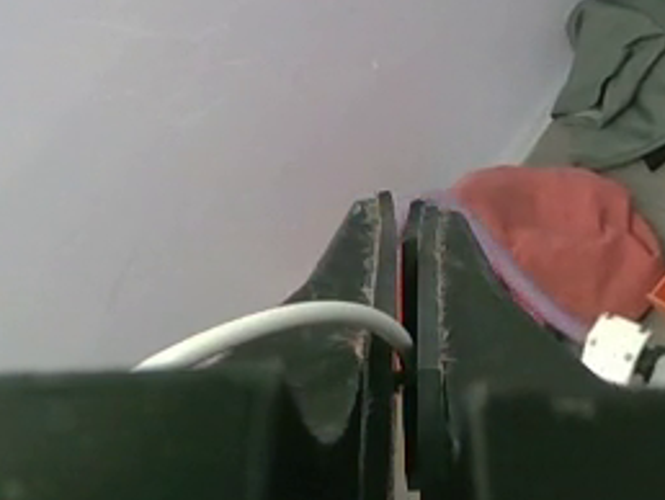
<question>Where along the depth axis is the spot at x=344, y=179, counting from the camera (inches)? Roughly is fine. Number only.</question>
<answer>38</answer>
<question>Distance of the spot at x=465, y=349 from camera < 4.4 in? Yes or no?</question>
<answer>yes</answer>
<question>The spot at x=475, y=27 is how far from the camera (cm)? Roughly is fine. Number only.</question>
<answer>98</answer>
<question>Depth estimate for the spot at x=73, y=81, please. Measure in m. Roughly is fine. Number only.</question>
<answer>0.79</answer>
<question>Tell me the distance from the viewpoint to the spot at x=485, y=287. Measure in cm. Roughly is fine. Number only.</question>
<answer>11</answer>
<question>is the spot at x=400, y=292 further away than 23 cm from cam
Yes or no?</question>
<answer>no</answer>
